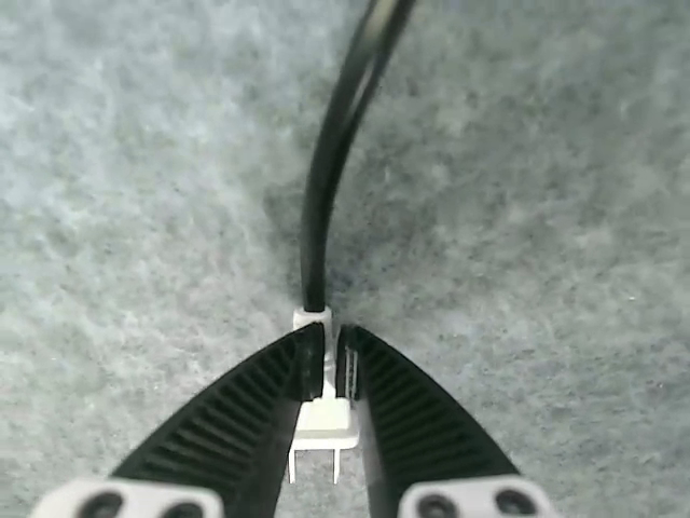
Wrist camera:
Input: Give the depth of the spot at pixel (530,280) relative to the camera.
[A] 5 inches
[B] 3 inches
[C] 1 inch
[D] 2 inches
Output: [A] 5 inches
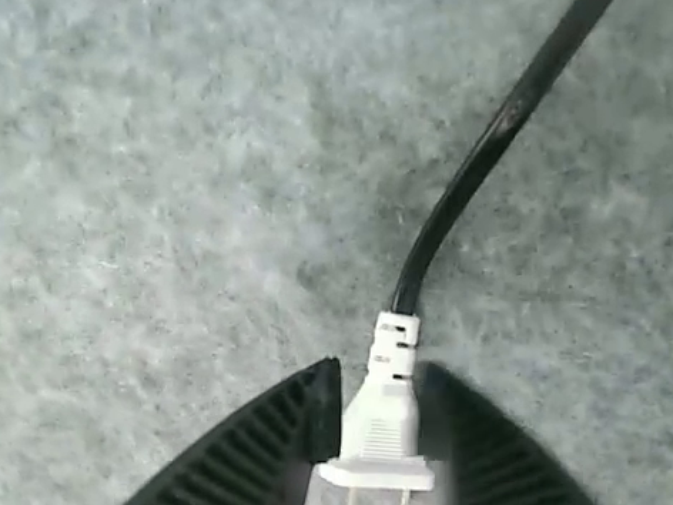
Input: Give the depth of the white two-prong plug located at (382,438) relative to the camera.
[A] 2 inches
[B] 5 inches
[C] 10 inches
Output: [B] 5 inches
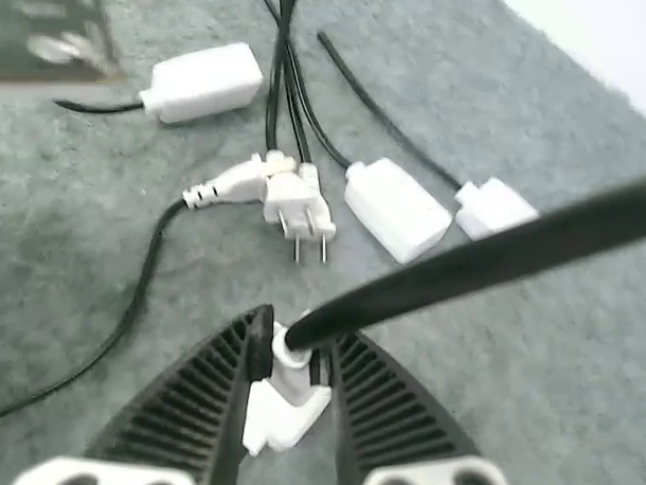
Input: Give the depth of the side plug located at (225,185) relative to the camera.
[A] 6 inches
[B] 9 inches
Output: [B] 9 inches
